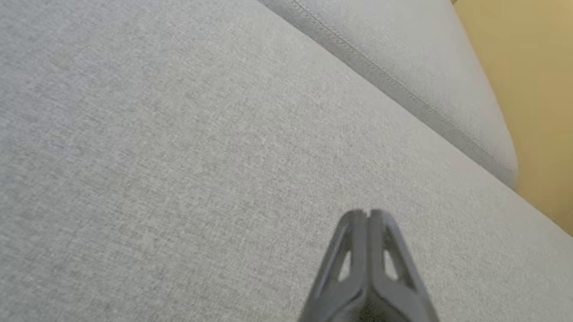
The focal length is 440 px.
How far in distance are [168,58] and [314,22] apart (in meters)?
0.36

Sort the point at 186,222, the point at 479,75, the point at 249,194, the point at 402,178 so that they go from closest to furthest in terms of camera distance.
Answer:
the point at 186,222
the point at 249,194
the point at 402,178
the point at 479,75

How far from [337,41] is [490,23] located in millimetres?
835

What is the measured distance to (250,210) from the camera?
0.23 metres

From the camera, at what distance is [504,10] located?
118.6 centimetres

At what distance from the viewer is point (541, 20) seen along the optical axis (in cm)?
100.4

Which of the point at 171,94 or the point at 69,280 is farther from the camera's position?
the point at 171,94

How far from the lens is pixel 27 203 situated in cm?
17.4

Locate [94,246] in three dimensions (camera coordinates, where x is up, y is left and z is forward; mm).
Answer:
(-32, 70, 176)

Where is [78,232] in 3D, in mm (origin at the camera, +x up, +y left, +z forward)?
(-27, 76, 176)

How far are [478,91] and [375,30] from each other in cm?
27.1

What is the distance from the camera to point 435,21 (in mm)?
897

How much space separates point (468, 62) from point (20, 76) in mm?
835

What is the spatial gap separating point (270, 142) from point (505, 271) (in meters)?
0.21

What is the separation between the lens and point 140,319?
0.550 feet

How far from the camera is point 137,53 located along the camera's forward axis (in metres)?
0.26

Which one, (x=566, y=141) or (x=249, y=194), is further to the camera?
(x=566, y=141)

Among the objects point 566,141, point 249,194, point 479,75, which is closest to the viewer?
point 249,194

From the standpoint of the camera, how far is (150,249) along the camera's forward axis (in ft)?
0.61

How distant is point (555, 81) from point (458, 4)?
0.76 m

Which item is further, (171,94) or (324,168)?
(324,168)

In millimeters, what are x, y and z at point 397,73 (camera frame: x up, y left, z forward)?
(128, -161, 632)

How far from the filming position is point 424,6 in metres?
0.92
